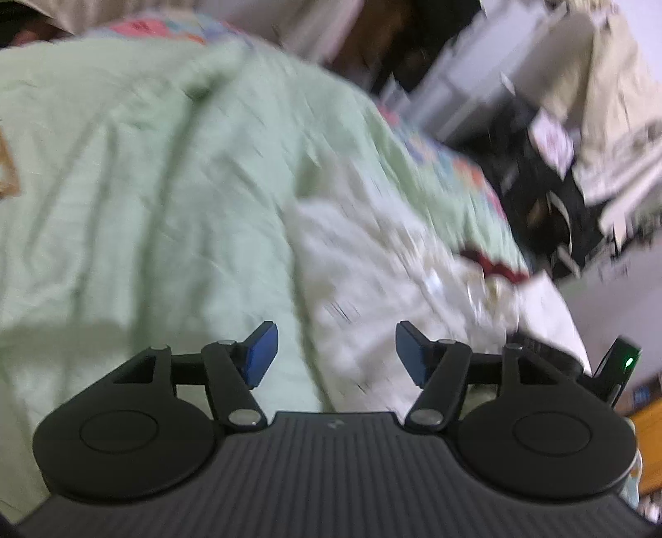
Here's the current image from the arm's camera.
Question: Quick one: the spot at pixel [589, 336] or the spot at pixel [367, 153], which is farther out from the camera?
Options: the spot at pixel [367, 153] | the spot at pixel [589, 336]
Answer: the spot at pixel [589, 336]

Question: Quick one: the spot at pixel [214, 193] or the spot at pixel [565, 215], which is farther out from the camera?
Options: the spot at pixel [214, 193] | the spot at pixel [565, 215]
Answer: the spot at pixel [565, 215]

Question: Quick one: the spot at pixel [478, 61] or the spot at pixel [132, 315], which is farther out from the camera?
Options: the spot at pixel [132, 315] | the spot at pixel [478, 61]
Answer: the spot at pixel [478, 61]

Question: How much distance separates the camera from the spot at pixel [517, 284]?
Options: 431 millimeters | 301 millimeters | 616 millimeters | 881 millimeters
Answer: 431 millimeters

